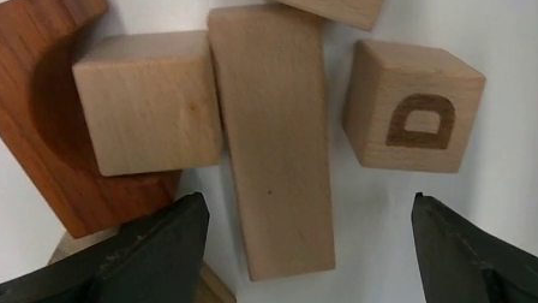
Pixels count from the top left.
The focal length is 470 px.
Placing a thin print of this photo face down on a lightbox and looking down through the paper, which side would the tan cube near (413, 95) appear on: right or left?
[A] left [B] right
[A]
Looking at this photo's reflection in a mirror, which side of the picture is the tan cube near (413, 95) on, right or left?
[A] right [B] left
[B]
